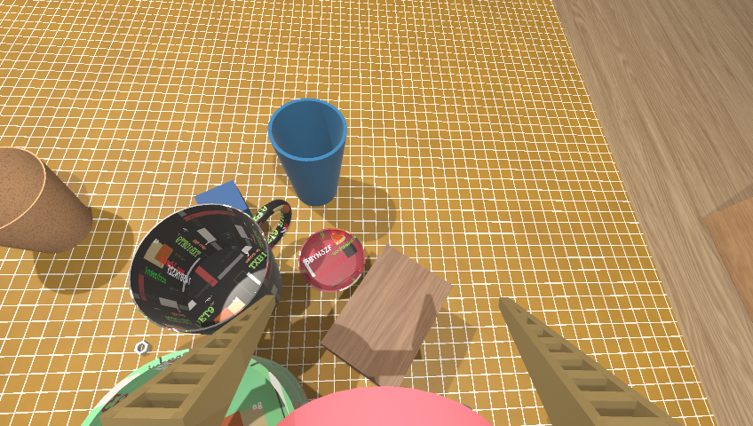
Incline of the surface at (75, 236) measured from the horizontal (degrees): 79
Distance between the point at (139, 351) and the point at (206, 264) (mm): 87
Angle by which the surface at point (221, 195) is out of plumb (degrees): 90
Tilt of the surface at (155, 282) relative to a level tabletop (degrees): 87
